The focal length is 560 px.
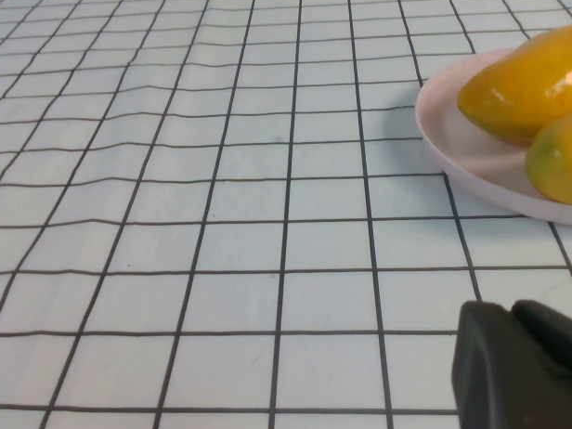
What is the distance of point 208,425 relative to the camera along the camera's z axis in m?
0.233

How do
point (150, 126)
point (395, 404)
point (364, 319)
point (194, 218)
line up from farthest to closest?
point (150, 126) > point (194, 218) > point (364, 319) > point (395, 404)

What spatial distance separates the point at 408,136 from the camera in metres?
0.379

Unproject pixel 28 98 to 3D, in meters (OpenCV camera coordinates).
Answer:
(-0.210, -0.094, 0.463)

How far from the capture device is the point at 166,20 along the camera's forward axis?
0.560 m

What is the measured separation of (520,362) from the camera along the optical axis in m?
0.084

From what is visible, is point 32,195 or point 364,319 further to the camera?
point 32,195

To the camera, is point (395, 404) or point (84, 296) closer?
point (395, 404)

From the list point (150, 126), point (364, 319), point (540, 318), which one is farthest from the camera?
point (150, 126)

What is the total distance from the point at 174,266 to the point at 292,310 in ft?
0.239

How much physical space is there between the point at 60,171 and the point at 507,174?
0.288m

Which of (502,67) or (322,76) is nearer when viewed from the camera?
(502,67)

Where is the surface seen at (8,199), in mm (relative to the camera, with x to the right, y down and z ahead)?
(-178, -10, 364)

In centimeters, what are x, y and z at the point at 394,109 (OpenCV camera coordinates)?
(7.8, -7.6, 40.6)

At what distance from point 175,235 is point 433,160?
167 mm

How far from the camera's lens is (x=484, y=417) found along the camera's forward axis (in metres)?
0.068

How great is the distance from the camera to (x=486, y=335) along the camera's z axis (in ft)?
0.305

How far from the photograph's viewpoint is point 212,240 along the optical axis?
0.318 metres

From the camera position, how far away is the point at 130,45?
52.3 centimetres

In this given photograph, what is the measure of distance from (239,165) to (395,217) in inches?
4.39

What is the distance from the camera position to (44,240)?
0.331 m

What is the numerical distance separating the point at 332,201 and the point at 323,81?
14.7 centimetres

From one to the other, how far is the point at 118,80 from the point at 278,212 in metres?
0.226
